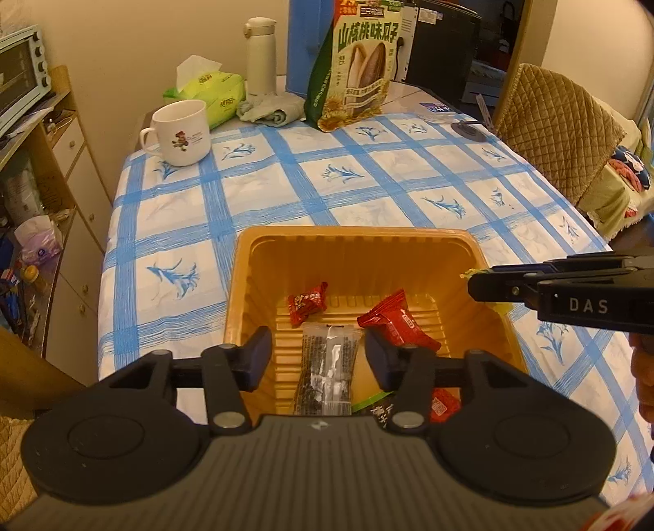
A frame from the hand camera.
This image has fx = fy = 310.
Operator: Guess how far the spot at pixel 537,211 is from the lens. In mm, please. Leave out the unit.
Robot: 416
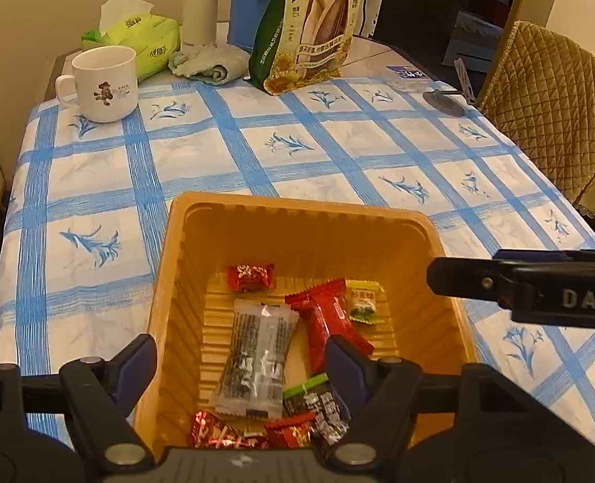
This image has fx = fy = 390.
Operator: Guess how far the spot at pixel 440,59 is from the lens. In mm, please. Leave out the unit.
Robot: 1116
